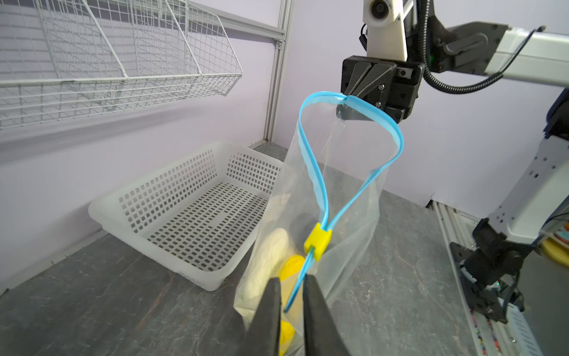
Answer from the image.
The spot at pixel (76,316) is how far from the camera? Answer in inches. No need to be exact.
11 inches
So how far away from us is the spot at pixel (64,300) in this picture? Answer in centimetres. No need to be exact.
30 centimetres
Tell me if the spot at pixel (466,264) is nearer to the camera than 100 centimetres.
Yes
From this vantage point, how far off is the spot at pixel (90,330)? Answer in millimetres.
282 millimetres
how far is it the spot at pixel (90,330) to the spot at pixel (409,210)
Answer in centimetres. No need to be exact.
81 centimetres
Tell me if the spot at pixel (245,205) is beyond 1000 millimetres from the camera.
No
